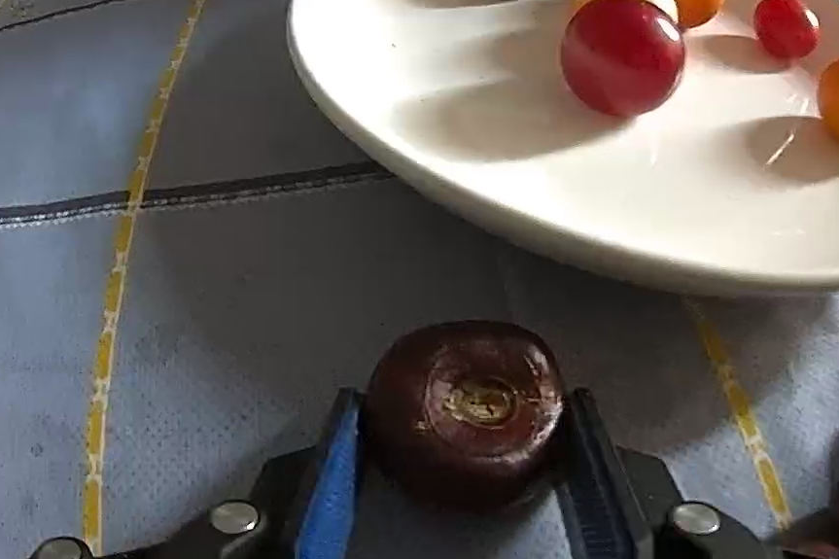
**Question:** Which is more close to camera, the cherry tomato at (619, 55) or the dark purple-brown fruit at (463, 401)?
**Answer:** The dark purple-brown fruit

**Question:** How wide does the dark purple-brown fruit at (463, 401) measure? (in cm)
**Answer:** 3.7 centimetres

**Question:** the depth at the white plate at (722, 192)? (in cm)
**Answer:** 17.5 centimetres

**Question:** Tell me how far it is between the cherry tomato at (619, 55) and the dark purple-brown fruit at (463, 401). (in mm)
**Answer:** 117 millimetres

